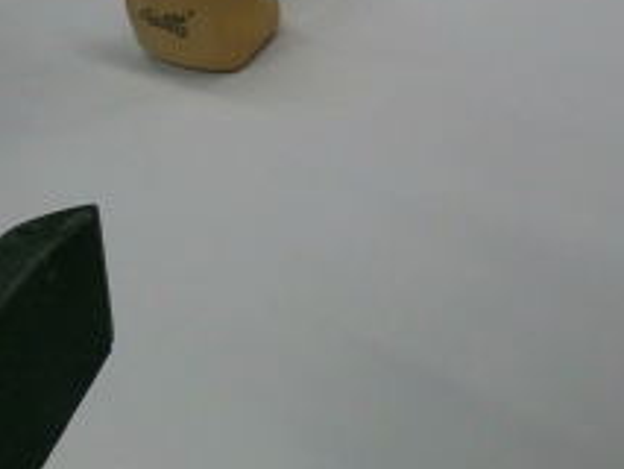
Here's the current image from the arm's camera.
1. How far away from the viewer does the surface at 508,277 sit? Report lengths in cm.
23.3 centimeters
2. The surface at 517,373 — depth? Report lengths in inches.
8.2 inches
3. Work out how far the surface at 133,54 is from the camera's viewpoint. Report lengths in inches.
14.8 inches
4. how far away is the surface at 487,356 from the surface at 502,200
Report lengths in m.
0.073 meters
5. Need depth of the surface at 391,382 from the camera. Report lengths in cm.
21.2 centimeters
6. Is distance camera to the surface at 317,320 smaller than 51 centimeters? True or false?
True
